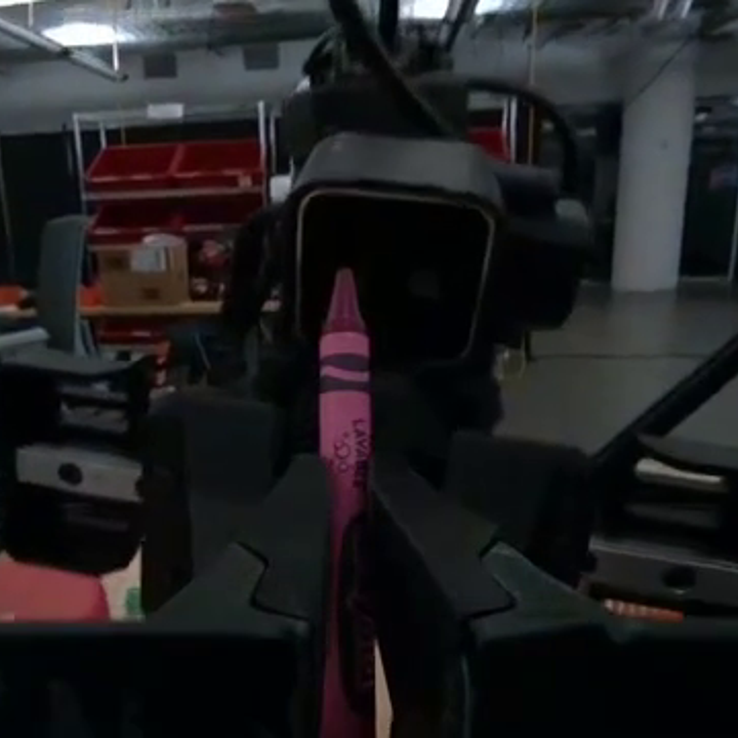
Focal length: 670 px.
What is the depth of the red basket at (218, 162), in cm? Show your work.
Actual span ≈ 49.5 cm
Edge pixels: (175, 164), (261, 164)
Apparent span = 261 - 175 = 86 px
Distance = focal length × actual span / apparent span = 670 × 49.5 / 86 = 385.6 cm
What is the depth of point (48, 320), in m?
2.21
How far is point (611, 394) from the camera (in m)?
3.67
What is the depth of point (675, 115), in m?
4.94
